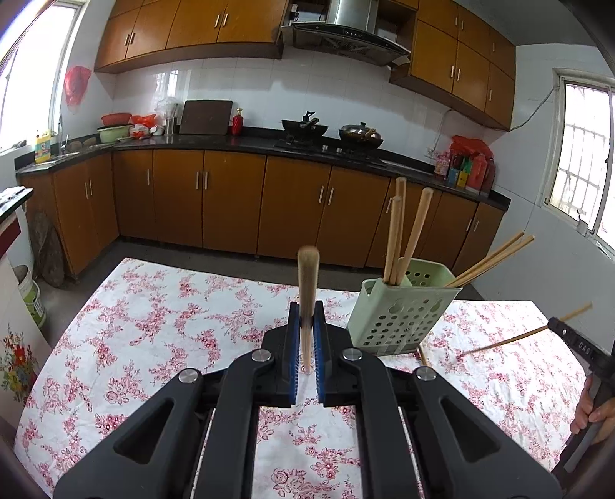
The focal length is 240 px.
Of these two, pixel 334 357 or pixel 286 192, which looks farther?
pixel 286 192

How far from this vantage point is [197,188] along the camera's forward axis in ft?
4.312

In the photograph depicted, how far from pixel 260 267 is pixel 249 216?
0.349 metres

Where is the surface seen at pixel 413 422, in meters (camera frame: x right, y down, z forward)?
(0.034, 0.055, 0.054)

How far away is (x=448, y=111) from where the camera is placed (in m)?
1.596

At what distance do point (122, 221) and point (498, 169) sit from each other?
10.382ft

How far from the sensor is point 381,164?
4.741ft

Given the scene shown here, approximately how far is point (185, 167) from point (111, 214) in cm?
73.4

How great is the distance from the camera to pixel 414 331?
1.016 ft

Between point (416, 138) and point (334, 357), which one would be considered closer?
point (334, 357)

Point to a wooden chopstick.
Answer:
(308, 284)

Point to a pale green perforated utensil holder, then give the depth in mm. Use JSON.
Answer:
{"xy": [404, 307], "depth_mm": 273}

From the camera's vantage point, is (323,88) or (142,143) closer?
(142,143)

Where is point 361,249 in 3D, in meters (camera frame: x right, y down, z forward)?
(0.372, 0.002, 1.599)

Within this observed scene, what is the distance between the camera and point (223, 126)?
1.577m

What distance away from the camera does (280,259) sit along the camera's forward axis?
1.675 metres

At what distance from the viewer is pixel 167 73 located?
133.9 centimetres

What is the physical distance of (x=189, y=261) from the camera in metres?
1.452

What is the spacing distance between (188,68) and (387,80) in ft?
5.434
